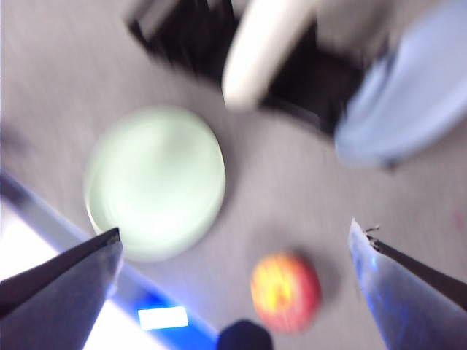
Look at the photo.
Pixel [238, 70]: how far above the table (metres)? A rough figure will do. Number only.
0.14
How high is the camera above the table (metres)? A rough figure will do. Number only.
0.40
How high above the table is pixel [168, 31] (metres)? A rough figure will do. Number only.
0.04
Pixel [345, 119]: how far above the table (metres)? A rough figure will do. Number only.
0.02
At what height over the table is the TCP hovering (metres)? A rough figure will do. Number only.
0.27
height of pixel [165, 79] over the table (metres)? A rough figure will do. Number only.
0.00
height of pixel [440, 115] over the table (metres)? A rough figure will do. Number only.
0.16
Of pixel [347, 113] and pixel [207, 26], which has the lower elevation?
pixel [347, 113]
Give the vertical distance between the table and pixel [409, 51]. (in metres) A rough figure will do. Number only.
0.05
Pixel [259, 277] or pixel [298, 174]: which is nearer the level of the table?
pixel [298, 174]
